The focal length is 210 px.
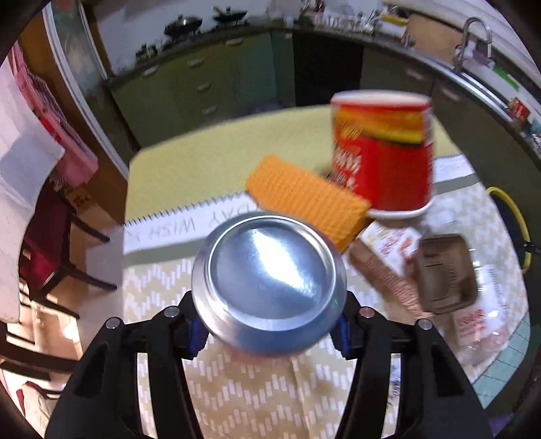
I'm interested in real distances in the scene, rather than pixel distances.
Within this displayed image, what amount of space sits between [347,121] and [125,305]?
1.052 feet

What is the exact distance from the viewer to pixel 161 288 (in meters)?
0.21

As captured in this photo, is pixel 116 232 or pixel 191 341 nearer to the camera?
pixel 191 341

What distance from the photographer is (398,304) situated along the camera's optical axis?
6.85 inches

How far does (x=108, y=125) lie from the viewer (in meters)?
0.82

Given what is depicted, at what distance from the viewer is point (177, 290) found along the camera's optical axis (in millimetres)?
208

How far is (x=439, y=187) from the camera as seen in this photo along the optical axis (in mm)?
242

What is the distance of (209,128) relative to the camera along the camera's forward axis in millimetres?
325

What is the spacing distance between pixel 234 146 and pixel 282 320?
286mm

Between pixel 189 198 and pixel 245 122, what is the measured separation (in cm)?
16.2

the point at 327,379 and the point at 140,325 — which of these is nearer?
the point at 140,325

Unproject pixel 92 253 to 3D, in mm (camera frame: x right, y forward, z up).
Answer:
(-1274, 1095, -229)

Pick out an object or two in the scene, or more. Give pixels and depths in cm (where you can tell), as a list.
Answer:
- brown plastic tray [445,274]
- milk carton [385,257]: 17.0 cm
- orange foam net [304,199]
- red noodle cup [382,159]: 15.7 cm
- red cola can [269,272]: 8.1 cm

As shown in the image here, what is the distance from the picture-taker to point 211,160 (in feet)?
0.97

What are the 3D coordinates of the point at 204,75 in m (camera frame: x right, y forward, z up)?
(-0.474, 1.205, 1.077)

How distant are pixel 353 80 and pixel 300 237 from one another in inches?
48.14

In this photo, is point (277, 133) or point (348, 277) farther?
point (277, 133)

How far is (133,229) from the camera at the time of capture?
0.26 m
